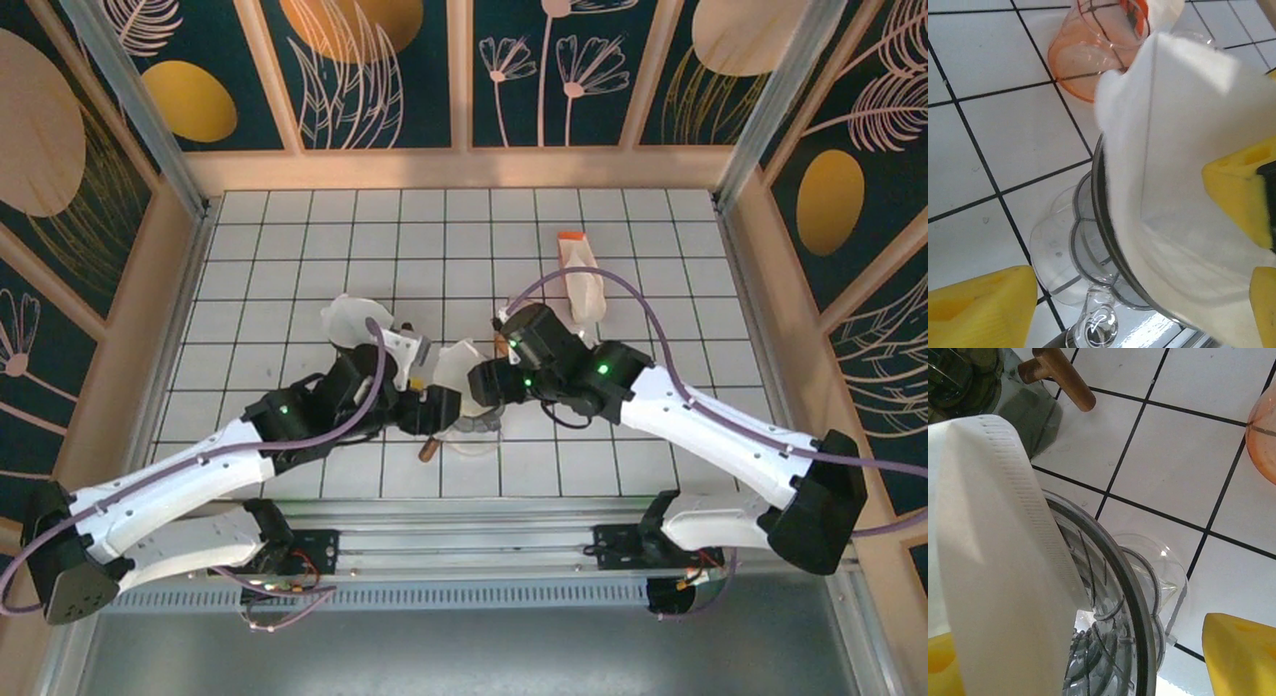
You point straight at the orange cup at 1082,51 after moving 7 cm to the left and 5 cm up.
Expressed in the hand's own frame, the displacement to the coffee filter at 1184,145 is 2 cm to the right, 3 cm up and 4 cm forward.
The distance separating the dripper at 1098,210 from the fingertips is 3 cm.
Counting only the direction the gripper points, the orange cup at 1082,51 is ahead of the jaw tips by 31 cm.
